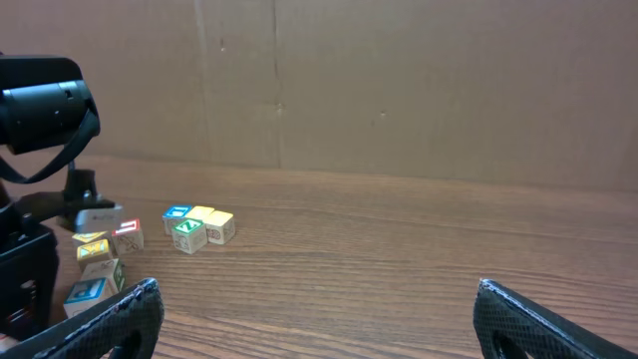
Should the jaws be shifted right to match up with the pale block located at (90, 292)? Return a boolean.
false
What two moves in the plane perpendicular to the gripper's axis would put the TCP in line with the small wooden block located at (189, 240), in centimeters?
left: 15.8 centimeters, down: 16.5 centimeters
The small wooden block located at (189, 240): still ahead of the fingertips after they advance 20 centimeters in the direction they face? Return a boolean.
true
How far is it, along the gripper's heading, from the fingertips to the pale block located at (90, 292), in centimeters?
15.7 centimeters
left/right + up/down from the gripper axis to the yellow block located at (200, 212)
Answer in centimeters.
left: 15.8 centimeters, down: 15.2 centimeters
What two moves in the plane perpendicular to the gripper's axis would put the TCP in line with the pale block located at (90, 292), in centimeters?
left: 21.5 centimeters, down: 15.3 centimeters
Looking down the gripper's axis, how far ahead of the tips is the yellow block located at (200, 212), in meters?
0.303 meters
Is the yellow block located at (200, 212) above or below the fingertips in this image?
above
